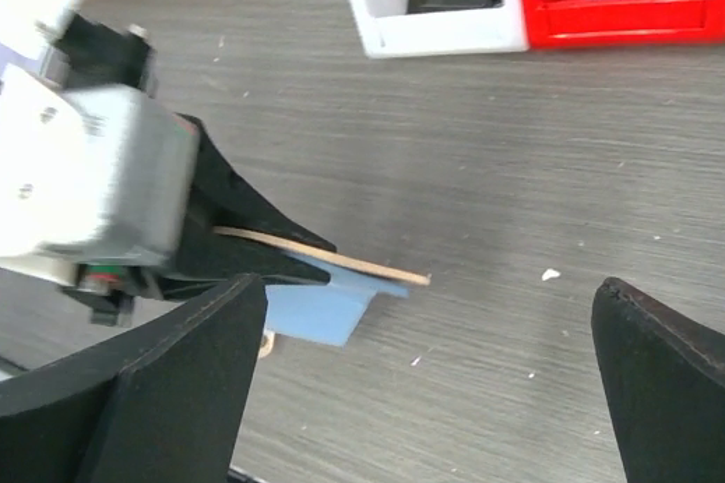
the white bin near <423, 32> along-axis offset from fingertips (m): 0.278
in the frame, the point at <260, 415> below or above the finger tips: below
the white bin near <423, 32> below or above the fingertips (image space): above
